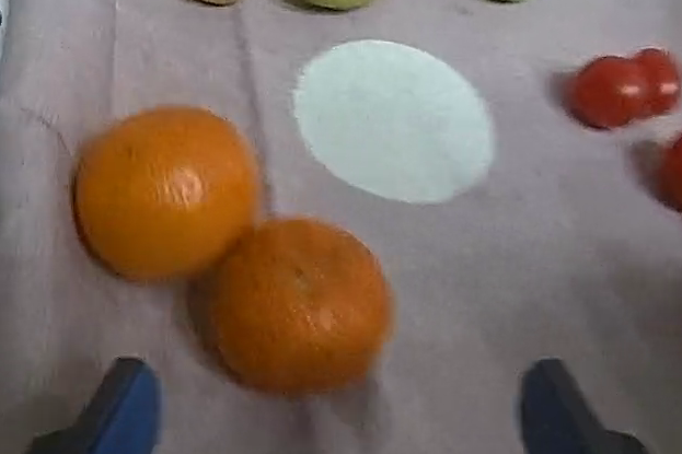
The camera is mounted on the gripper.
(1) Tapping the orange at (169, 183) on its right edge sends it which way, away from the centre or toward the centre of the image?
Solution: Away from the centre
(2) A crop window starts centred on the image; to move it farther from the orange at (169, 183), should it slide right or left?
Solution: Right
